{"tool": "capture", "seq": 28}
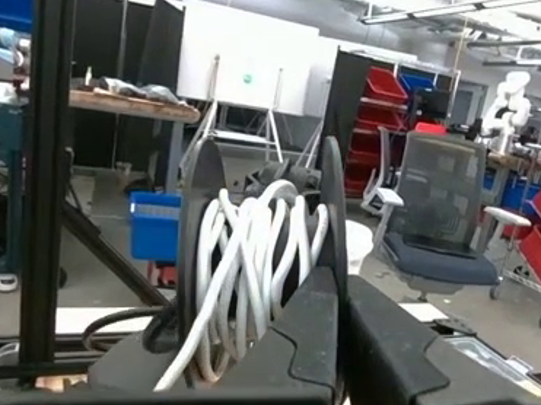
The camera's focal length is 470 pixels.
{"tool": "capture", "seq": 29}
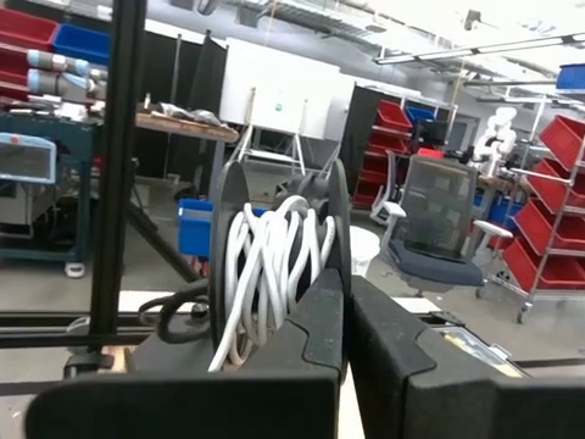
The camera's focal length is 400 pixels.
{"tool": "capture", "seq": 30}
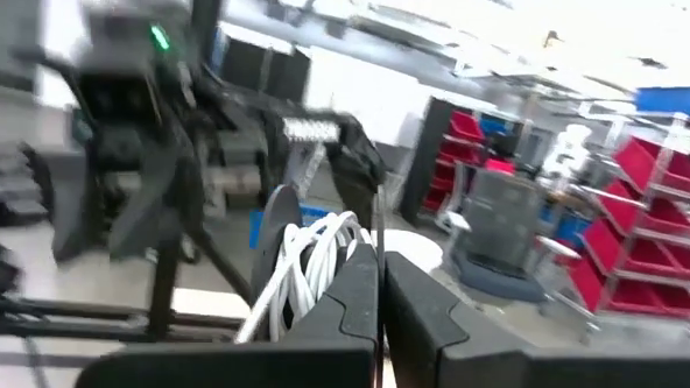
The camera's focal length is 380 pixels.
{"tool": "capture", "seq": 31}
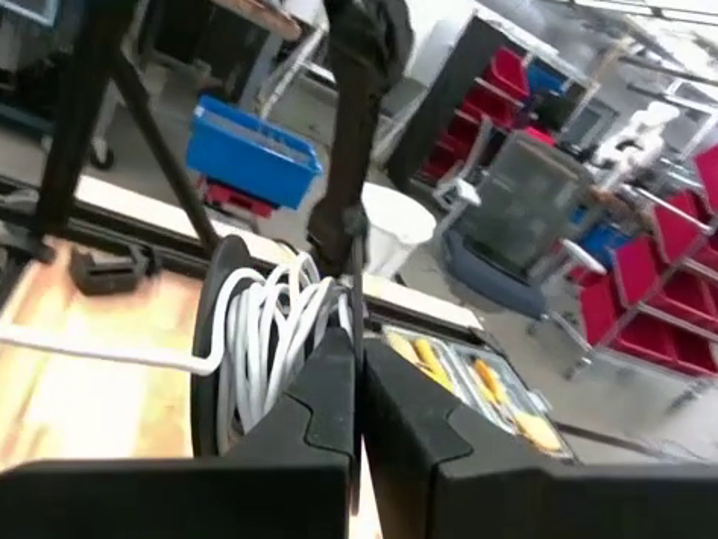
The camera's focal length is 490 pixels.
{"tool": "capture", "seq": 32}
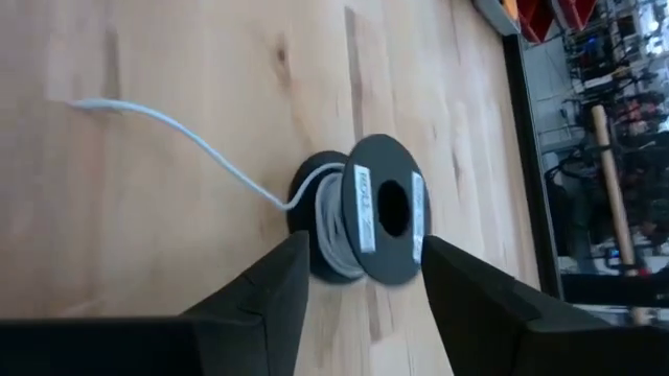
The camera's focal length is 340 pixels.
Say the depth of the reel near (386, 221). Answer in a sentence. From where the picture was taken, the reel near (386, 221) is about 0.15 metres away.
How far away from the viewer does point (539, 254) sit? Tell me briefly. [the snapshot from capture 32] The depth of point (539, 254) is 0.44 metres.
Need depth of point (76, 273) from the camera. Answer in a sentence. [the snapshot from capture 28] From the look of it, point (76, 273) is 2.54 metres from the camera.
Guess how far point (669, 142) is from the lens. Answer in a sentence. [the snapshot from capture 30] The estimated depth of point (669, 142) from the camera is 2.66 metres.
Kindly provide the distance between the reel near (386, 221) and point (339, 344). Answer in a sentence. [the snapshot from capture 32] The direct distance between the reel near (386, 221) and point (339, 344) works out to 0.06 metres.
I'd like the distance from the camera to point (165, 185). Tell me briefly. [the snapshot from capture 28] The camera sees point (165, 185) at a depth of 2.74 metres.
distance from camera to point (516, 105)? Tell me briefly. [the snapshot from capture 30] The depth of point (516, 105) is 5.51 metres.
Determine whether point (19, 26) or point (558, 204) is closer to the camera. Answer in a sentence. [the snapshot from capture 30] When point (19, 26) and point (558, 204) are compared by distance to the camera, the closer is point (558, 204).
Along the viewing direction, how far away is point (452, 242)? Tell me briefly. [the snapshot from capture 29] The depth at point (452, 242) is 2.59 metres.
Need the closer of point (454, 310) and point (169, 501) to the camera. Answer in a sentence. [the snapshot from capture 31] In the depth comparison of point (454, 310) and point (169, 501), the closer one is point (169, 501).
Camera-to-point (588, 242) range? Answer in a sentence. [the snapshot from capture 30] From the look of it, point (588, 242) is 3.02 metres from the camera.
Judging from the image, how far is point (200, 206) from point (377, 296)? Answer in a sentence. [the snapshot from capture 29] A straight line from point (200, 206) to point (377, 296) would be 2.27 metres long.
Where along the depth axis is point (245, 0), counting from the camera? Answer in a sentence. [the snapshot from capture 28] The distance between the camera and point (245, 0) comes out to 5.29 metres.
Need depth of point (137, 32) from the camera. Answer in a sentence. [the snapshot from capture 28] Seen from the camera, point (137, 32) lies at a depth of 3.75 metres.
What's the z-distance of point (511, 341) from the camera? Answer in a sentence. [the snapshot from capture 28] The distance between the camera and point (511, 341) comes out to 2.64 metres.
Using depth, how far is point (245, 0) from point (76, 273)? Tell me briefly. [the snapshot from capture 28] The distance from point (245, 0) to point (76, 273) is 3.87 metres.
